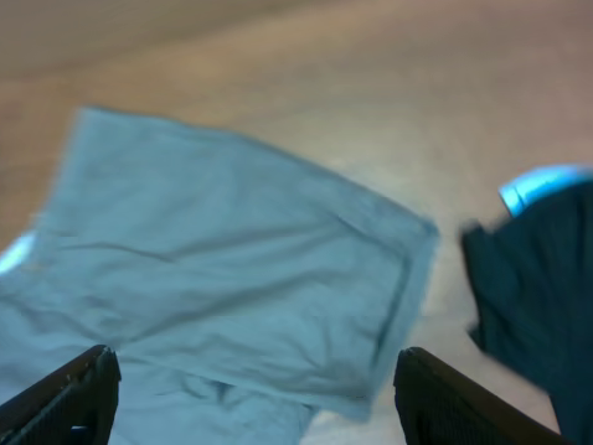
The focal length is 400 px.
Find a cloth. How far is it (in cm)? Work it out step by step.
Pixel: (225, 263)
Edge pixels: (22, 263), (402, 341)
Span in the image = sqrt((402 - 22)**2 + (341 - 263)**2) = 388 px
True span ~ 51.3 cm
Distance = focal length * true span / span in the image = 400 * 51.3 / 388 = 52.9 cm
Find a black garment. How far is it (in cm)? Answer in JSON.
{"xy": [563, 267], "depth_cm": 41.1}
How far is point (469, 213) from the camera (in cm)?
46.2
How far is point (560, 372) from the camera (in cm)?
39.5
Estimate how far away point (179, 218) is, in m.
0.535
